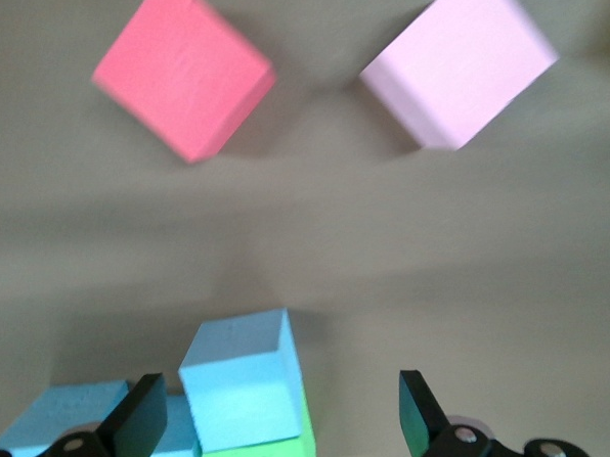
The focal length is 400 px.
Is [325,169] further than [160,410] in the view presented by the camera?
Yes

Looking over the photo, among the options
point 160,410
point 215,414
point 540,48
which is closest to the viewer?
point 160,410

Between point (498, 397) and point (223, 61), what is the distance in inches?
11.82

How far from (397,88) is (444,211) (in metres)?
0.096

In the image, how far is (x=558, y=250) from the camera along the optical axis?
0.885 feet

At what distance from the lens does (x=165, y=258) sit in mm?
269

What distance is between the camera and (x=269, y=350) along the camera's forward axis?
225 millimetres

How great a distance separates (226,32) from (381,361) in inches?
9.26

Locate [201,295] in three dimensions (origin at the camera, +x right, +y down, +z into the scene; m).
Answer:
(-0.072, 0.047, 0.275)

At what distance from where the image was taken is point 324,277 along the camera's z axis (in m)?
0.273

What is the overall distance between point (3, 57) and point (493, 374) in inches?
15.39

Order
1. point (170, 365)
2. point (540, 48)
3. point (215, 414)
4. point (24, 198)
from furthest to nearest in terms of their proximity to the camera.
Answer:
point (170, 365) > point (24, 198) > point (215, 414) > point (540, 48)

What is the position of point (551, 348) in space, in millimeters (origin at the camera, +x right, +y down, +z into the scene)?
(182, 89, 287)

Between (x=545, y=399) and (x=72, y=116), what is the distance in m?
0.390

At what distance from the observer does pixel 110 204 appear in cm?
26.1

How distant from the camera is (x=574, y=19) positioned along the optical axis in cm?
23.5

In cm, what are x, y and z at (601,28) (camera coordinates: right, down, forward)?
(17.8, -12.1, 23.6)

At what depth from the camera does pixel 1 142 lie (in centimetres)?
25.2

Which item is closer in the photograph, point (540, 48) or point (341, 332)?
point (540, 48)

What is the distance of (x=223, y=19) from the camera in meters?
0.236

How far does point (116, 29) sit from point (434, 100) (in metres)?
0.189

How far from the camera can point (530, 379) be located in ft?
0.964

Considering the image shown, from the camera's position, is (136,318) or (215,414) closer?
(215,414)
